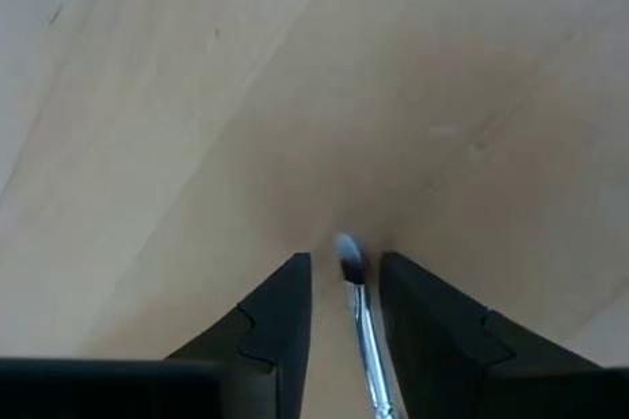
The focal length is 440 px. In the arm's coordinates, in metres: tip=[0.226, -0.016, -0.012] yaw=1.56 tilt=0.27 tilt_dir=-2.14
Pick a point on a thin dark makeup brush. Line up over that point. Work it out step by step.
Thin dark makeup brush: pixel (359, 326)
Going straight down, the gripper lands at: (333, 270)
Error right in the image ≈ 0.007 m
Error up in the image ≈ -0.014 m
Image right, in the arm's axes = (cos(yaw), sin(yaw)) = (cos(1.56), sin(1.56)) = (0.011, 1.000)
Image up, in the arm's axes = (-sin(yaw), cos(yaw)) = (-1.000, 0.011)
Move = error right × image right + error up × image up = 0.007 × (0.011, 1.000) + (-0.014) × (-1.000, 0.011) = (0.014, 0.007) m
New position = tip + move = (0.226, -0.016) + (0.014, 0.007) = (0.240, -0.009) m
Distance to move = √(0.014² + 0.007²) = 0.016 m
Lined up before the move (within 0.02 m)? 0.016 < 0.02, so yes
